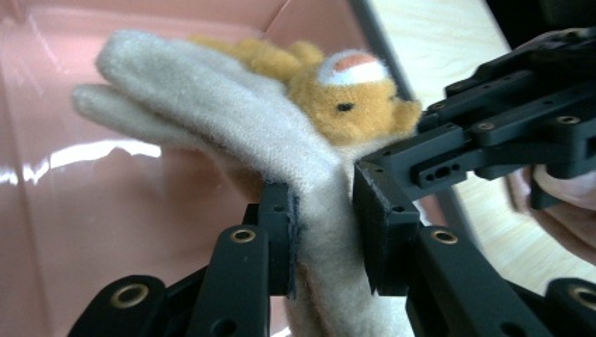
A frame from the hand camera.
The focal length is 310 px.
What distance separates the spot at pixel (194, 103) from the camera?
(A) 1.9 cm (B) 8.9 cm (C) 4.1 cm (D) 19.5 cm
(B)
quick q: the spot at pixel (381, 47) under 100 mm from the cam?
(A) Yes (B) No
(B)
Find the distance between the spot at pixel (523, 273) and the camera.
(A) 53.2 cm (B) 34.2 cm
(B)
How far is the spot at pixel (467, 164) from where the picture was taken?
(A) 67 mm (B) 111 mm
(B)
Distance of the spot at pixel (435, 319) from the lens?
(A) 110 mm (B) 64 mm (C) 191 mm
(B)
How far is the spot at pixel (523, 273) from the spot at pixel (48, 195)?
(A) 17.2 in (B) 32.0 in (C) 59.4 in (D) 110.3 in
(A)
